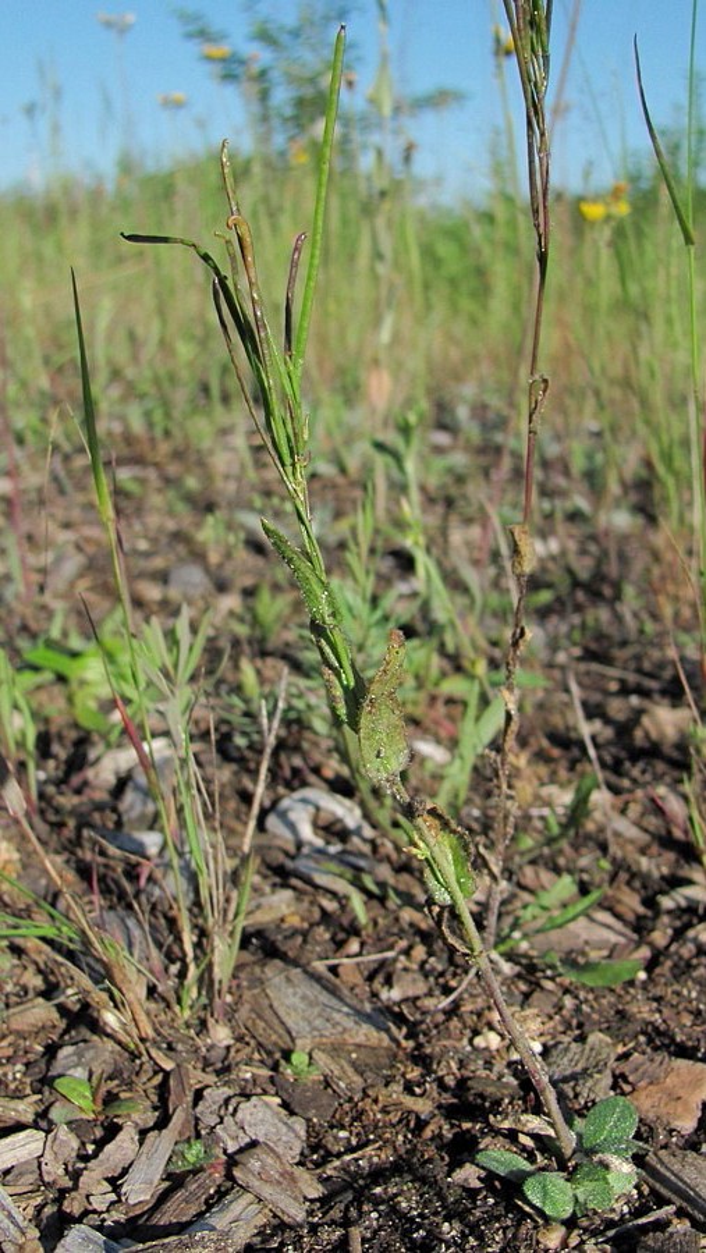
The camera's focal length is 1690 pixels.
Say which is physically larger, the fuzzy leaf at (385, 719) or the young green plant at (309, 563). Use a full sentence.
The bigger of the two, the young green plant at (309, 563) or the fuzzy leaf at (385, 719), is the young green plant.

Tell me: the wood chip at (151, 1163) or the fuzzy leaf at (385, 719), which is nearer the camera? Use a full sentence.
Of the wood chip at (151, 1163) and the fuzzy leaf at (385, 719), the lower depth value goes to the fuzzy leaf.

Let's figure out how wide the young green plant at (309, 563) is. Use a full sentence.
The physical width of the young green plant at (309, 563) comes out to 4.0 centimeters.

